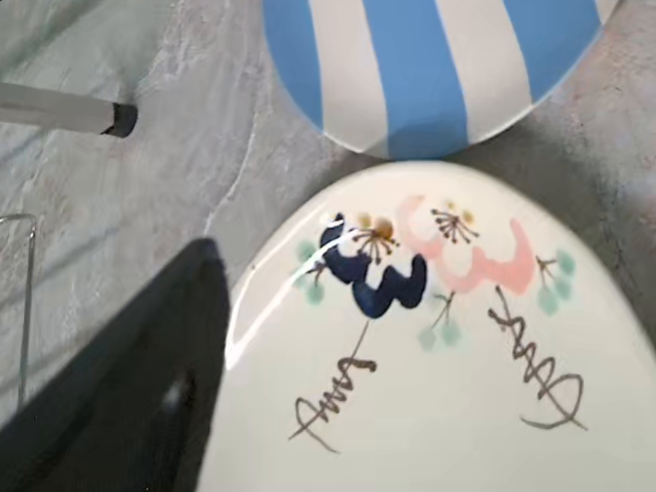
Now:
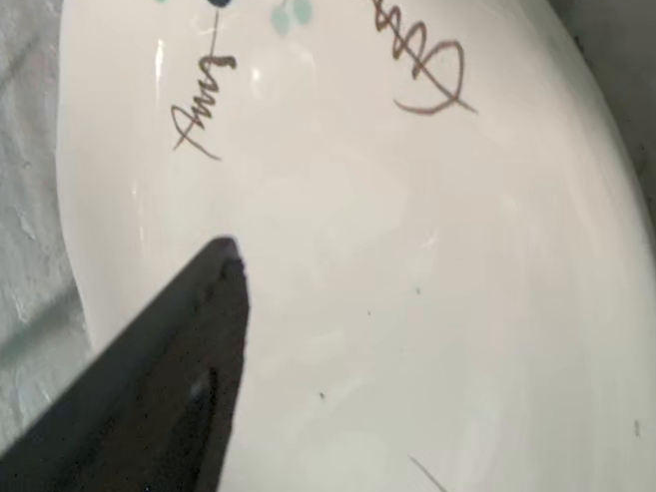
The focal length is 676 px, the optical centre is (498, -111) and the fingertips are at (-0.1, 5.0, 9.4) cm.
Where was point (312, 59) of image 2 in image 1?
[448, 373]
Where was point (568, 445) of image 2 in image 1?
out of view
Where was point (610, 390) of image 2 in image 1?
out of view
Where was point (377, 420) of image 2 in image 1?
out of view
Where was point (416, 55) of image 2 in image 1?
[543, 381]
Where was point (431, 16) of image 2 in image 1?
[561, 354]
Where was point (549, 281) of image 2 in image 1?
out of view
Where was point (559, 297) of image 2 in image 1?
out of view
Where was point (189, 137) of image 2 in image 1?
[309, 428]
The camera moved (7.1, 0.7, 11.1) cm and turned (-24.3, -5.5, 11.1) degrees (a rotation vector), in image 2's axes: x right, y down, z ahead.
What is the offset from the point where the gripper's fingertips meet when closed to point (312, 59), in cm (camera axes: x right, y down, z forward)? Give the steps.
In image 1: (448, 373)
Lens distortion: small
Without the rotation = (448, 373) rotated by (24.3, 5.5, -11.1) degrees = (570, 21)
Disparity in x = 570 - 312 = 258 px
Pixels from centre = 570 - 498 = 72 px
Depth = (focal length * move right - pixels from centre * move ahead) / disparity = (676 * 7.1 - 72 * 11.1) / 258 = (4799.6 - 799.2) / 258 = 4000.4 / 258 = 15.5 cm
Right of the camera: about -4.3 cm
Down from the camera: about 3.7 cm
From the fingertips = (right, down, depth) - fingertips = (-4.3, 3.7, 15.5) - (-0.1, 5.0, 9.4) = (-4.2, -1.3, 6.1) cm
Between the fingers? no
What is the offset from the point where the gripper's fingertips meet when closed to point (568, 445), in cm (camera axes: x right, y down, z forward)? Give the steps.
In image 1: out of view, so can't triangulate
Depth: about 11.8 cm
Right of the camera: about 1.2 cm
Down from the camera: about 9.1 cm
From the fingertips = (right, down, depth) - fingertips = (1.2, 9.1, 11.8) - (-0.1, 5.0, 9.4) = (1.3, 4.1, 2.4) cm
Between the fingers? no
